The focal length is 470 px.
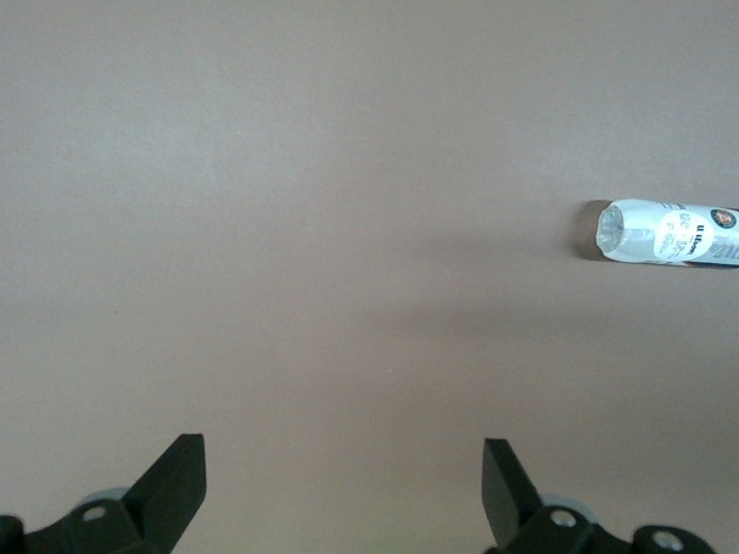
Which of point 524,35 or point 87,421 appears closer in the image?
point 524,35

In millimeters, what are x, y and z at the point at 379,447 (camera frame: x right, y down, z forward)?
(13, 234, 641)

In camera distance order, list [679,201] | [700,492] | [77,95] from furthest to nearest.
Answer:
[700,492], [679,201], [77,95]

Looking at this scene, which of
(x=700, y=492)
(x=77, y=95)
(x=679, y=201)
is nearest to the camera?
(x=77, y=95)

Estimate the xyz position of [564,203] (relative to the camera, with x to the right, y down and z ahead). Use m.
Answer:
(0.245, -0.092, 0.592)

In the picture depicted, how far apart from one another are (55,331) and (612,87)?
75.3 cm

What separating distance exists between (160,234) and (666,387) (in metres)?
0.70

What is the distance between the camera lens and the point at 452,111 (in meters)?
0.57

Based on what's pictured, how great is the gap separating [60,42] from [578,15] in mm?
594

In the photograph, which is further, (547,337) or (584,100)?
(547,337)

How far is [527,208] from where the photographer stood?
591 millimetres

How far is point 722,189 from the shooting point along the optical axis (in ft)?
1.96

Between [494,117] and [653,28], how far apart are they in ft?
0.70

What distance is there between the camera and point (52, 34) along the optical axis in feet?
1.75

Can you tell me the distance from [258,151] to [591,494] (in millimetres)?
657

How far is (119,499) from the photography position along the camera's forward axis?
0.12 meters

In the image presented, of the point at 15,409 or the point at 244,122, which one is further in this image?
the point at 15,409

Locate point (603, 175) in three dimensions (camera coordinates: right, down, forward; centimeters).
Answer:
(29.3, -12.6, 58.8)

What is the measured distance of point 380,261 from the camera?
595 millimetres

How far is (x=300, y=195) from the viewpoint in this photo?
0.58 metres

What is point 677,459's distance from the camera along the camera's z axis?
0.66 meters

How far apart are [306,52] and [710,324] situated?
0.63 m

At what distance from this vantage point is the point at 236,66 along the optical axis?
54.7cm
